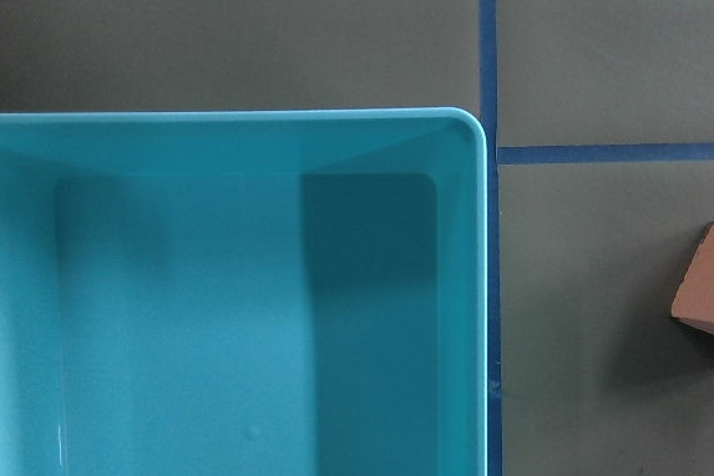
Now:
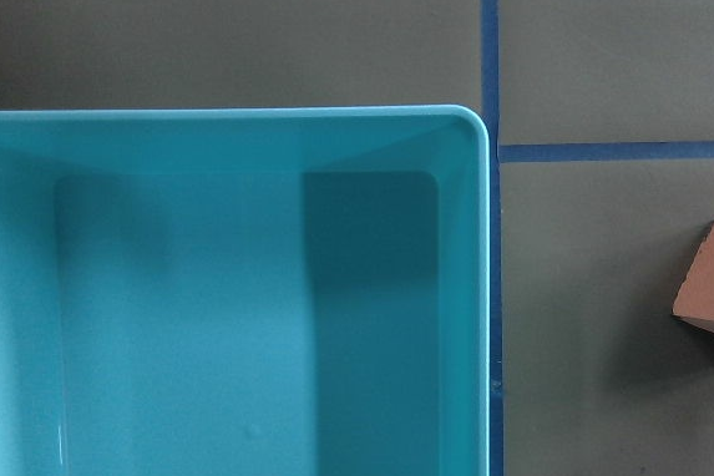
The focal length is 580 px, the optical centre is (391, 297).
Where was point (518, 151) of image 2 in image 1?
[517, 153]
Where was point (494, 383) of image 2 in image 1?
[492, 384]
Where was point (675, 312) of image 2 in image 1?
[674, 313]
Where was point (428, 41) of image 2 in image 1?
[426, 43]
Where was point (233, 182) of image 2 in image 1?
[232, 184]
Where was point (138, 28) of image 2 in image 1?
[138, 30]
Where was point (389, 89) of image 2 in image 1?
[388, 90]
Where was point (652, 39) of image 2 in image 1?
[650, 41]
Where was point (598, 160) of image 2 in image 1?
[596, 161]
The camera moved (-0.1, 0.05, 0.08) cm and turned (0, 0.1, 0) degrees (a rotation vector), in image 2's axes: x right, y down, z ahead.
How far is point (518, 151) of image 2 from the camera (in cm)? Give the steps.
Match in image 1: (517, 153)
Lens distortion: small
With the camera's turn undone = (517, 153) rotated by (0, -0.1, 0) degrees = (516, 153)
Disparity in x = 516 − 518 = -2 px, too small to triangulate
Estimated depth ≈ 33.4 cm
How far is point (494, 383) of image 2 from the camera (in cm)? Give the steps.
Match in image 1: (492, 384)
Lens distortion: small
With the camera's turn undone = (492, 384) rotated by (0, -0.1, 0) degrees = (491, 384)
Disparity in x = 491 − 494 = -3 px, too small to triangulate
Estimated depth ≈ 34.3 cm
